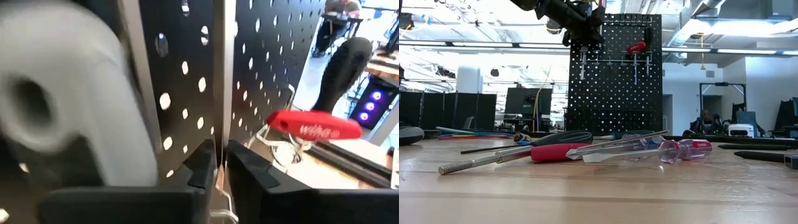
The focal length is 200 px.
[request] What's the distance from the claw tips to the red T-handle @ x=314, y=124? Reply in plain English.
[reply] 9.9 centimetres away.
